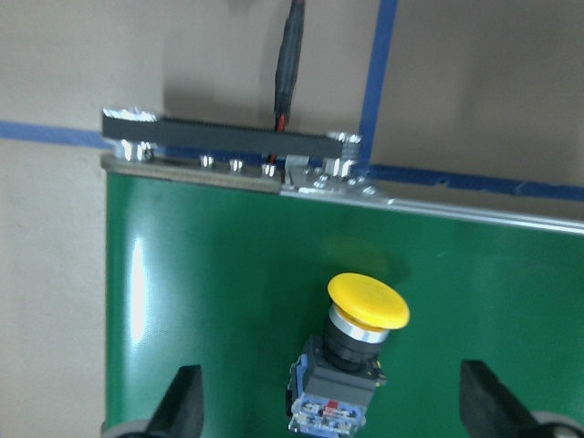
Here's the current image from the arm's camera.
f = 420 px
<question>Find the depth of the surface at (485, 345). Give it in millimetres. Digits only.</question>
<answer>224</answer>
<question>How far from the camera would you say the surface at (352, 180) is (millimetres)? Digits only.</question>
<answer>226</answer>
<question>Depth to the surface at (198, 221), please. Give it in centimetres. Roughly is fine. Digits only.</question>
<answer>20</answer>
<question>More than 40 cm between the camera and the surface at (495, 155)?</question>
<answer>no</answer>
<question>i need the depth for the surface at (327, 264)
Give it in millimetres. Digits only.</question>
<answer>206</answer>
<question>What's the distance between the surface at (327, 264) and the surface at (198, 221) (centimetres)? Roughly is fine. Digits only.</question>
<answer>6</answer>
